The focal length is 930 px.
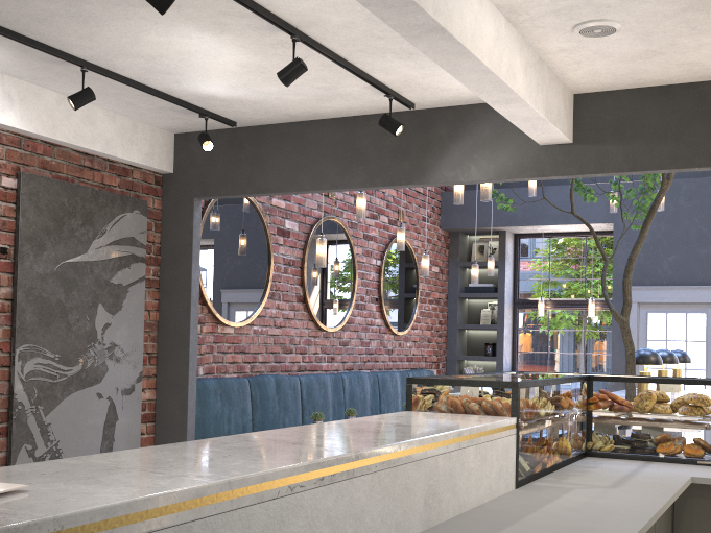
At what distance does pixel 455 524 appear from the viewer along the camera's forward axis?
305 centimetres

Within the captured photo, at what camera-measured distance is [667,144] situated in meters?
5.47

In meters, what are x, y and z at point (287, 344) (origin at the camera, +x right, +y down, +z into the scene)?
(-0.64, 0.74, 8.74)

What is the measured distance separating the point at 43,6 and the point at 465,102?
8.82 feet

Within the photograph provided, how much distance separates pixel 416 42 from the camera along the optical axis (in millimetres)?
3903

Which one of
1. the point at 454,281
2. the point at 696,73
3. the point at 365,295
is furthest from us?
the point at 454,281

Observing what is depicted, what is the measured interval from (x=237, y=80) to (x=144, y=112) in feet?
3.61

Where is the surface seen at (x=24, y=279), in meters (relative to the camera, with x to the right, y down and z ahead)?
(-2.06, 0.08, 5.72)

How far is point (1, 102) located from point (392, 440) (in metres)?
3.82

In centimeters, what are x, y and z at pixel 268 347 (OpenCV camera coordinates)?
(-79, 74, 841)

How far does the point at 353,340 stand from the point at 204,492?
817cm

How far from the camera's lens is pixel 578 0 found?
166 inches

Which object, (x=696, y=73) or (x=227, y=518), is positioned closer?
(x=227, y=518)

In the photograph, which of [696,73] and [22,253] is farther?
[22,253]

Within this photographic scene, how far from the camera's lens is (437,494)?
3045 mm

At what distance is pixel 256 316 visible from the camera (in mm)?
8152

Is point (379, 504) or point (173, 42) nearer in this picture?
point (379, 504)

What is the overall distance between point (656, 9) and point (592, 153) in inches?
56.0

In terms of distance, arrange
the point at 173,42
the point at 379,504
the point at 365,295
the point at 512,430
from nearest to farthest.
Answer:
the point at 379,504, the point at 512,430, the point at 173,42, the point at 365,295

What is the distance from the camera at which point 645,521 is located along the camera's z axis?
321cm

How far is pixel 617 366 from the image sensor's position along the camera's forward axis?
11262 mm

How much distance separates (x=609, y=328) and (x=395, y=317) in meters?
3.05

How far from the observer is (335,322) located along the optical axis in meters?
9.58
